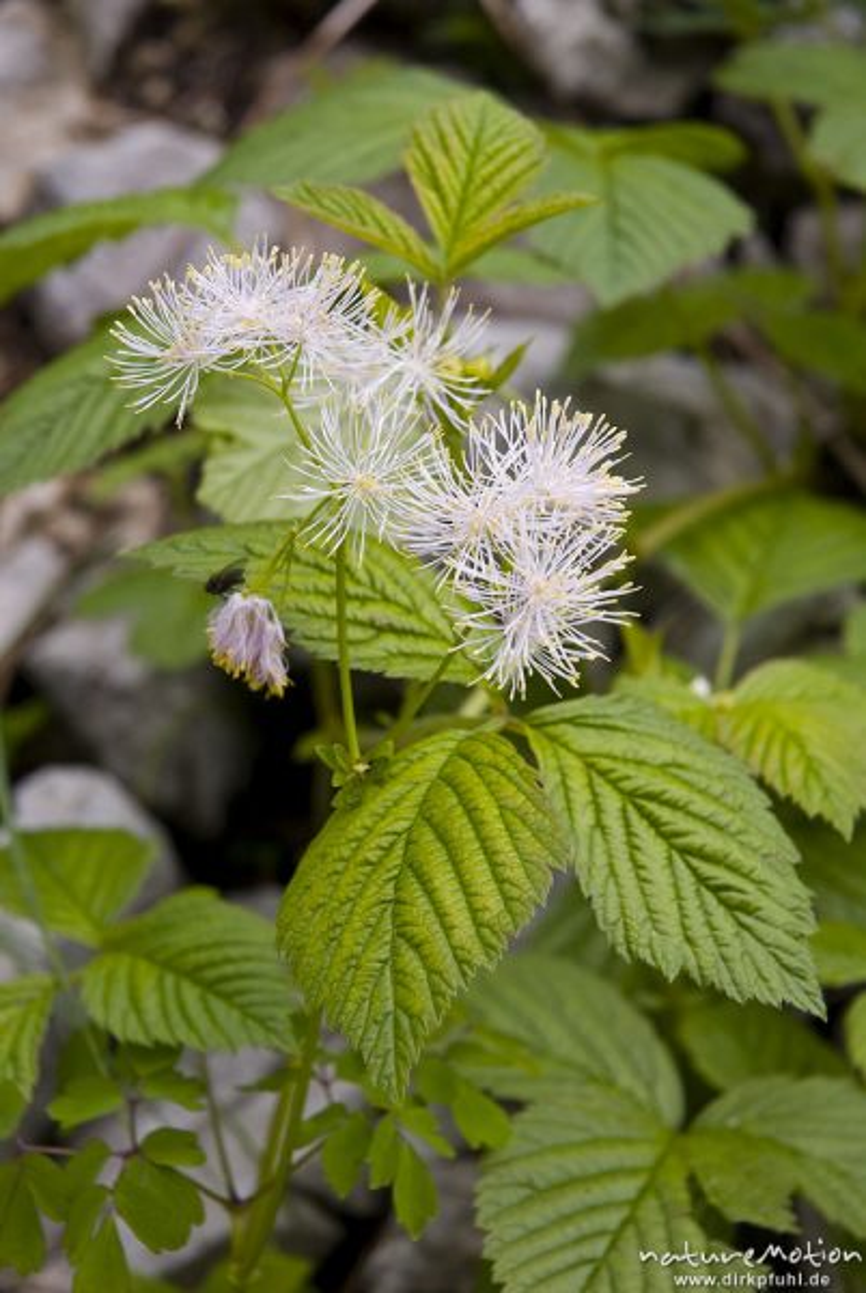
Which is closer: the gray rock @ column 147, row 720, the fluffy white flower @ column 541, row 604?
the fluffy white flower
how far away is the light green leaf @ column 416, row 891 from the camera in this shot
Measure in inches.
roughly 11.5 in
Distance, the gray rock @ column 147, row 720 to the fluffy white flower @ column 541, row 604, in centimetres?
roughly 34.8 cm
